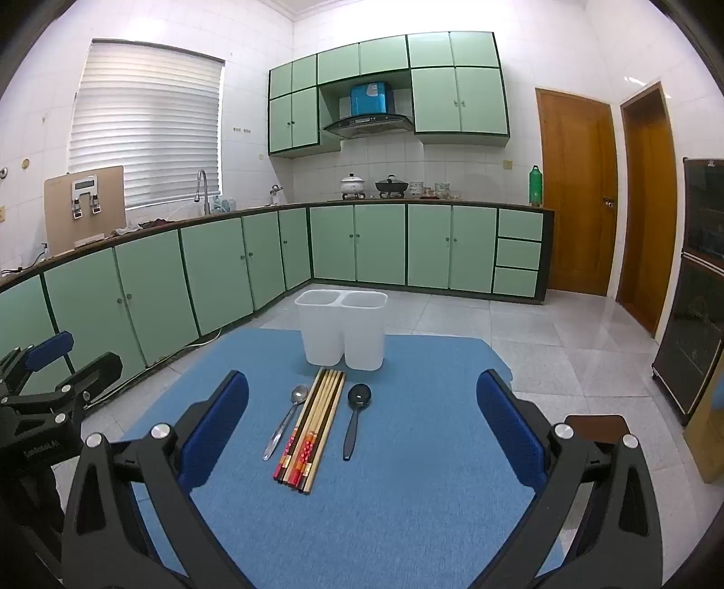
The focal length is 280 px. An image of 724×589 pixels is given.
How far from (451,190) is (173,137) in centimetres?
246.5

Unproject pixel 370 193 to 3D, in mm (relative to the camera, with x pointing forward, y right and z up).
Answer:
(2686, 75, 1052)

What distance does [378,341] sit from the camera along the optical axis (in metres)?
0.459

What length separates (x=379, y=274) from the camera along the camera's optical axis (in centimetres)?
238.8

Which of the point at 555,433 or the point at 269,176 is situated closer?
the point at 555,433

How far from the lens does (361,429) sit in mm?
341

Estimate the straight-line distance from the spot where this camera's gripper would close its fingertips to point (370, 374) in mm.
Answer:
345

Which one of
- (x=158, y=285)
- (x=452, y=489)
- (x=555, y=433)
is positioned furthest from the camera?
(x=158, y=285)

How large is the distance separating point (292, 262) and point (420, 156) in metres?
1.552

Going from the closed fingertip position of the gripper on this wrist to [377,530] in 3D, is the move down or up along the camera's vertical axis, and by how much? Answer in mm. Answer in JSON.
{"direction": "down", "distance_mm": 193}

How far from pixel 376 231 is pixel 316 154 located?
1282 millimetres

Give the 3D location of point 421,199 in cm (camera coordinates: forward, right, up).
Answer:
(203.6, 45.2, 76.0)

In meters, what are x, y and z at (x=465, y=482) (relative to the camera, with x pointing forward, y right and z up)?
(0.245, 0.116, -0.209)

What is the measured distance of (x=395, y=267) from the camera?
2.306m

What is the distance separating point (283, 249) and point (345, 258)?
1.885 ft

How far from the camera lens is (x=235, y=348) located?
0.540 metres

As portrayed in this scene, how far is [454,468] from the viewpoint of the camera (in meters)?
0.267

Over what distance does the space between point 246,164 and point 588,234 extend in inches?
130.92

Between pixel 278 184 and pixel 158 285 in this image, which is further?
pixel 278 184

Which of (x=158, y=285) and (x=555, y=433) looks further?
(x=158, y=285)

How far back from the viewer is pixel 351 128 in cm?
217.0

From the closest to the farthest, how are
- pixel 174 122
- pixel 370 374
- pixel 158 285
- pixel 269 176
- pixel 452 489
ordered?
pixel 452 489 < pixel 370 374 < pixel 158 285 < pixel 174 122 < pixel 269 176

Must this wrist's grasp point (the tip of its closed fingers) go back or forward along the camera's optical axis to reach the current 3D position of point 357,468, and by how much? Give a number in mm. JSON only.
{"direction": "forward", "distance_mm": 151}

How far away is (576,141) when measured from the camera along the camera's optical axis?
5.462 ft

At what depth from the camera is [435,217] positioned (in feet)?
6.661

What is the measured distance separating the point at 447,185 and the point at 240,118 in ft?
6.583

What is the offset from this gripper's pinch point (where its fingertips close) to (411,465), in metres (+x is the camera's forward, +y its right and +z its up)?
(0.150, 0.056, -0.162)
